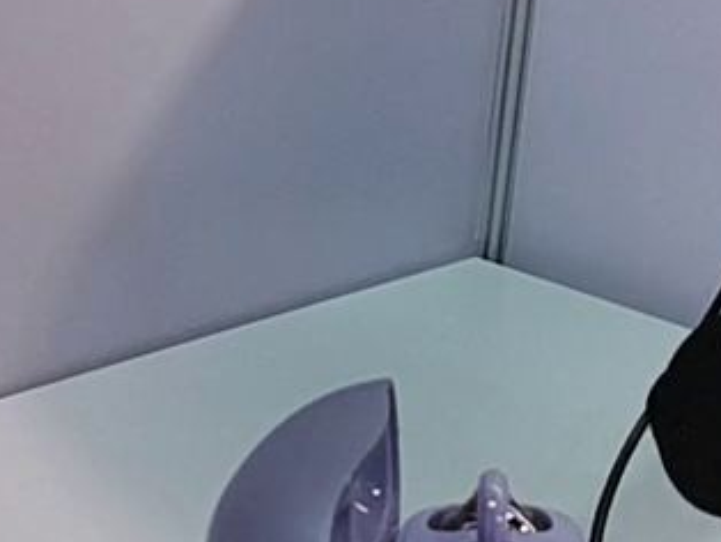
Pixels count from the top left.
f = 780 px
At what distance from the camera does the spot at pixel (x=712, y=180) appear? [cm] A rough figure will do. Approx. 86 centimetres
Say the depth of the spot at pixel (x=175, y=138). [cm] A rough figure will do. Approx. 69 centimetres
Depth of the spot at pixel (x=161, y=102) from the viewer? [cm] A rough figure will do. Approx. 67 centimetres
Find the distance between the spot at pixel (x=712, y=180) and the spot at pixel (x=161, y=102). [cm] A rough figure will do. Approx. 62 centimetres
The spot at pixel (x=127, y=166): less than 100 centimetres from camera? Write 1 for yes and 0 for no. 1
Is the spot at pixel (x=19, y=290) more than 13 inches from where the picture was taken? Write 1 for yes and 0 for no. 1
